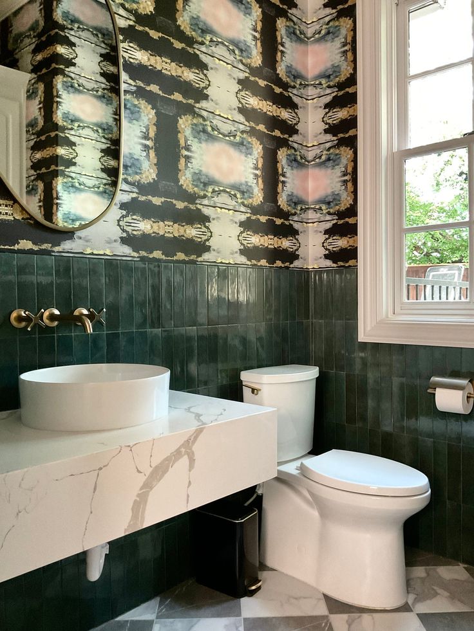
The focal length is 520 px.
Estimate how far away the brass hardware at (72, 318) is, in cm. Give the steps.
Edges: (42, 318), (104, 321)
True size ≈ 18.9 cm
Apparent size = √((104 − 42)² + (321 − 318)²) = 62 px
Distance from the camera = focal length × true size ÷ apparent size = 520 × 18.9 ÷ 62 = 158.5 cm
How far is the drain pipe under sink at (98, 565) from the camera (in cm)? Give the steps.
Edges: (105, 543), (91, 582)
True size ≈ 10.6 cm
Apparent size = √((105 − 91)² + (582 − 543)²) = 41 px
Distance from the camera = focal length × true size ÷ apparent size = 520 × 10.6 ÷ 41 = 134.4 cm
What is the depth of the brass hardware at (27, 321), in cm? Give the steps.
Edges: (9, 321), (43, 322)
True size ≈ 9.9 cm
Apparent size = √((43 − 9)² + (322 − 321)²) = 34 px
Distance from the camera = focal length × true size ÷ apparent size = 520 × 9.9 ÷ 34 = 151.4 cm
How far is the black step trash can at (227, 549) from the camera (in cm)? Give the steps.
Edges: (227, 500), (227, 595)
True size ≈ 35.4 cm
Apparent size = 595 − 500 = 95 px
Distance from the camera = focal length × true size ÷ apparent size = 520 × 35.4 ÷ 95 = 193.8 cm
